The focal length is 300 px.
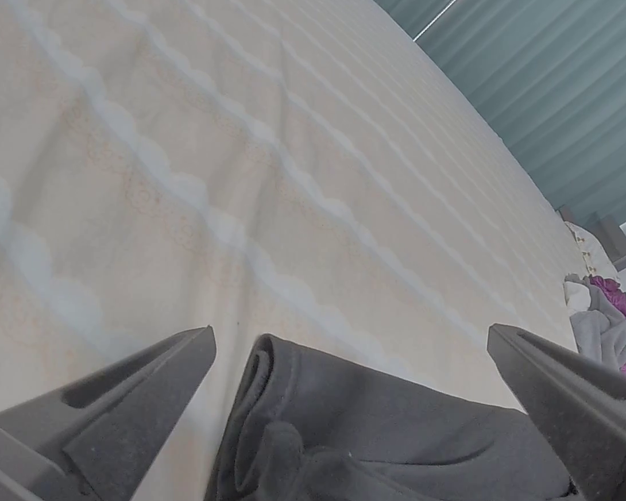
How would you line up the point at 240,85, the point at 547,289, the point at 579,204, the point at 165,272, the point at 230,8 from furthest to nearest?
the point at 579,204 → the point at 547,289 → the point at 230,8 → the point at 240,85 → the point at 165,272

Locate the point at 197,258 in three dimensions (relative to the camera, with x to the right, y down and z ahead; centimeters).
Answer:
(-5.6, 0.5, 14.3)

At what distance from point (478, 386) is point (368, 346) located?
12.8 cm

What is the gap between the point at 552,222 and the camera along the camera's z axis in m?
0.893

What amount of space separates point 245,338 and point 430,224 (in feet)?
0.751

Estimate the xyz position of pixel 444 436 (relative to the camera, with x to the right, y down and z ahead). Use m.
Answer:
(0.081, 0.126, 0.172)

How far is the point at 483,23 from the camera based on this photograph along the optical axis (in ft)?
3.318

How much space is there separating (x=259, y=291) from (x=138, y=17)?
0.743 feet

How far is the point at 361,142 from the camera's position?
284 millimetres

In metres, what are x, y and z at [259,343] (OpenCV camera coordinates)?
(-0.026, 0.045, 0.144)

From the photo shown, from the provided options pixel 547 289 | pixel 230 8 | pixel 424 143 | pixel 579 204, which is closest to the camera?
pixel 230 8

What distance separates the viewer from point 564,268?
2.130ft

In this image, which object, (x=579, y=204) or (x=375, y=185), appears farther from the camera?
(x=579, y=204)

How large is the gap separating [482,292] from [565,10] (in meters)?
1.595

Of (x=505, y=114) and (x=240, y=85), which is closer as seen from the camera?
(x=240, y=85)

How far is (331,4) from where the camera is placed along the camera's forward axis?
495mm

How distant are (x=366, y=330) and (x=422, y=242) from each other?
4.86 inches

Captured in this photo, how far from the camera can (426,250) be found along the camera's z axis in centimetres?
27.0

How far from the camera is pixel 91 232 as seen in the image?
0.380 feet

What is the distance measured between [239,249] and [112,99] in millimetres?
114

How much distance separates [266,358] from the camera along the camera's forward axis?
0.446ft

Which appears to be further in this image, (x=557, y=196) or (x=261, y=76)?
(x=557, y=196)

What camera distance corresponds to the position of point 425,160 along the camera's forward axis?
0.370 metres
